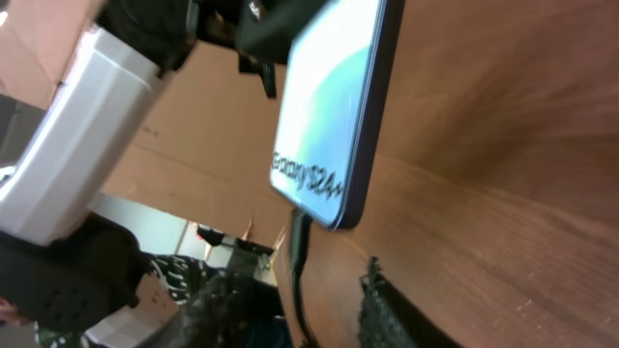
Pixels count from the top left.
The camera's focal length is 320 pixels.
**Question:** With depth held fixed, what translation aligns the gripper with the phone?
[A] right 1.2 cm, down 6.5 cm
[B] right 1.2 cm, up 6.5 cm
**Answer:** B

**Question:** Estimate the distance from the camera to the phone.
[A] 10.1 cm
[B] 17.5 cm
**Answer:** A

